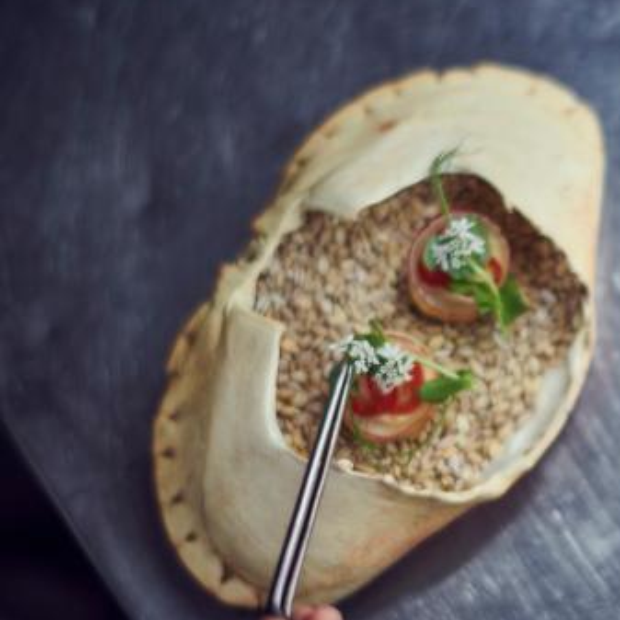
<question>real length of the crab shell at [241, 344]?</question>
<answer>~18.7 cm</answer>
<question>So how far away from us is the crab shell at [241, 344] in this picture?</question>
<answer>~64.6 cm</answer>
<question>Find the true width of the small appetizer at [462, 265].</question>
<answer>~3.2 cm</answer>
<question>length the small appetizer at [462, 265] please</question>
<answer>~5.4 cm</answer>
